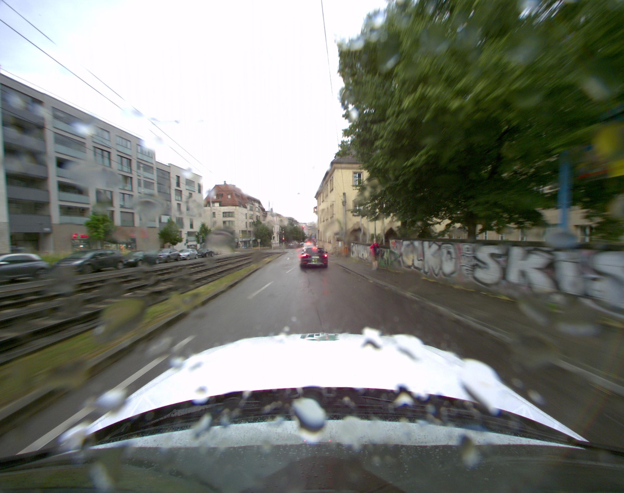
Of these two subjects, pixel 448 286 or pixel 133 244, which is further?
pixel 133 244

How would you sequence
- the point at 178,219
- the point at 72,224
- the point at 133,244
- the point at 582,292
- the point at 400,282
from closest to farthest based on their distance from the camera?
the point at 582,292, the point at 400,282, the point at 72,224, the point at 133,244, the point at 178,219

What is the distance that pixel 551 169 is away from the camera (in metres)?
6.77

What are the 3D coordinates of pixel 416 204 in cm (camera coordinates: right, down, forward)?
(423, -168, 989)

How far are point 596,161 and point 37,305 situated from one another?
14708 mm

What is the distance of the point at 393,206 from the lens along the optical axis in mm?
13539

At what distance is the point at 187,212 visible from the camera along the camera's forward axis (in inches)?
2049

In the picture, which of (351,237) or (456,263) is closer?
(456,263)

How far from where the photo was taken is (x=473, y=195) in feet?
24.1

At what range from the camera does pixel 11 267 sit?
11637mm

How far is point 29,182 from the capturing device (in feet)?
91.5

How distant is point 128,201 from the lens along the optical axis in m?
38.1

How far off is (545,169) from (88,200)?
45.1 m

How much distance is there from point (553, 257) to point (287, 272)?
37.1 ft

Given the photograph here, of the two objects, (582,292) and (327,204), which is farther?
(327,204)

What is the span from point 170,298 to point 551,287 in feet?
29.3

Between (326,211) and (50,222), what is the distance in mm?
36074

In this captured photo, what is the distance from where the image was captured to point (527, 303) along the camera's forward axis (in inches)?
209

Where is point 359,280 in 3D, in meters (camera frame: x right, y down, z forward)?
(2.06, 1.65, 11.05)

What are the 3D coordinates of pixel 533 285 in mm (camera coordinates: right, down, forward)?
(4849, 884, 5216)

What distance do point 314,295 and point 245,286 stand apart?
3.27m

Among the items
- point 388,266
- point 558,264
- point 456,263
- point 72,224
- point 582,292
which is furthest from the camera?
point 72,224

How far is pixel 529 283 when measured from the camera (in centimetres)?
528
